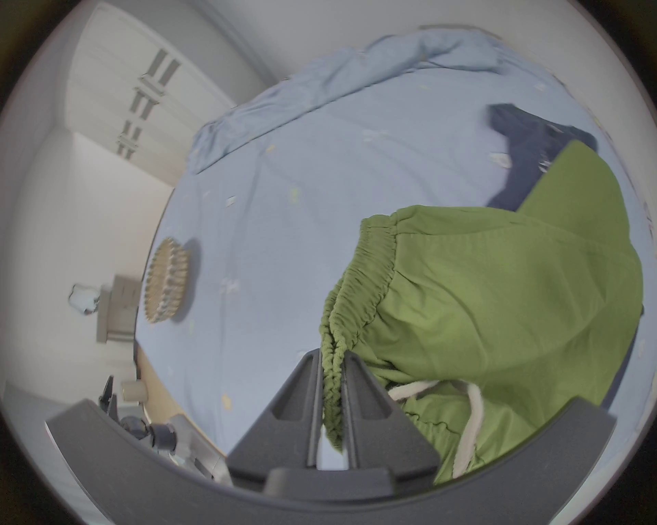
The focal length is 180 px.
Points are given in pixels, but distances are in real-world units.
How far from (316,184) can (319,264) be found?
0.508ft

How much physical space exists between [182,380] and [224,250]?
39.9 centimetres

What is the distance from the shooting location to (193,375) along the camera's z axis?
1.082 ft

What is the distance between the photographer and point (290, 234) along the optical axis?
304 mm

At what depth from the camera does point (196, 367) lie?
33.0 centimetres

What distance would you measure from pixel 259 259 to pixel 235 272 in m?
0.07

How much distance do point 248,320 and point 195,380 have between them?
26.6 centimetres

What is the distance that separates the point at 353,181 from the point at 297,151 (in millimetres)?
196

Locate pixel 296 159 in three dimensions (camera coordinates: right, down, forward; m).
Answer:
(-0.072, -0.232, 0.364)

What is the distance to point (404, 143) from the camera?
257mm

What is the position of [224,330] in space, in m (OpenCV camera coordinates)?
(-0.210, 0.136, 0.314)

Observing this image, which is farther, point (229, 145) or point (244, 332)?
point (229, 145)

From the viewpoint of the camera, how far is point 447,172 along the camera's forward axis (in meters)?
0.21

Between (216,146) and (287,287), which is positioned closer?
(287,287)

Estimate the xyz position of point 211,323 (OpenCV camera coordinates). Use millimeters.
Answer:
(-259, 135, 339)

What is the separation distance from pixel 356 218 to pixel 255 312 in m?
0.23

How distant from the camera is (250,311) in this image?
0.29 metres

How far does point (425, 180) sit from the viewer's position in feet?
0.74

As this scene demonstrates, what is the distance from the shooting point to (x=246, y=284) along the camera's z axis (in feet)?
1.04

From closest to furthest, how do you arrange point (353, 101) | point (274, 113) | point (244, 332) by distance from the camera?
point (244, 332) < point (353, 101) < point (274, 113)

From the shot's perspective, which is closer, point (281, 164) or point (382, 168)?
point (382, 168)

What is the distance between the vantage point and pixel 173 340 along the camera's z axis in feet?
1.35

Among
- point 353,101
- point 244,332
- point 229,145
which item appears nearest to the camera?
point 244,332
